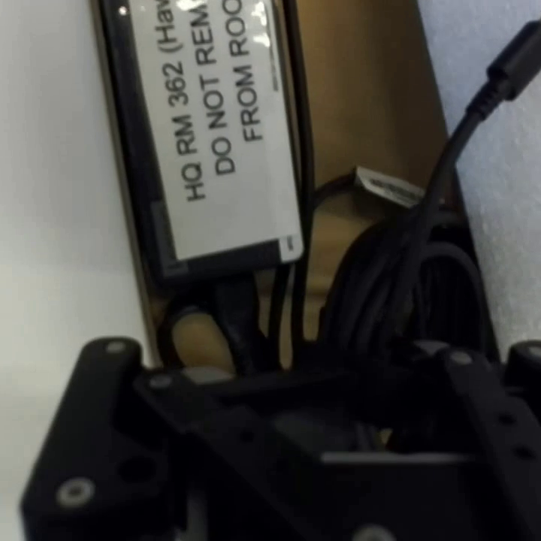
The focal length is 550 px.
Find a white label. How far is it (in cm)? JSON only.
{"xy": [243, 179], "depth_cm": 18.3}
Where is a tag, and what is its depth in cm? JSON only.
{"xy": [387, 186], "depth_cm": 20.1}
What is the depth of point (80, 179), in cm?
19.1
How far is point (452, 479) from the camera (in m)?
0.092
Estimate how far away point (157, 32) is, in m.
0.175
